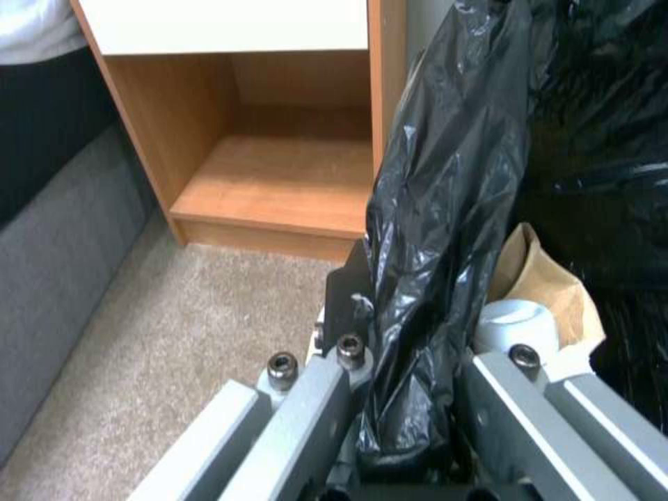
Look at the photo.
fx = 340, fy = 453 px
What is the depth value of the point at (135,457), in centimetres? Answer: Roughly 42.9 centimetres.
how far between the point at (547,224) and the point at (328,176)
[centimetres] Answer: Roughly 40.4 centimetres.
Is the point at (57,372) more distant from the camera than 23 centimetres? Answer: Yes.
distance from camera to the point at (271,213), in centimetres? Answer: Roughly 56.8 centimetres.
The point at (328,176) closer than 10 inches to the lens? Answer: No.
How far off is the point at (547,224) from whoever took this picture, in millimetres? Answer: Roughly 253 millimetres.
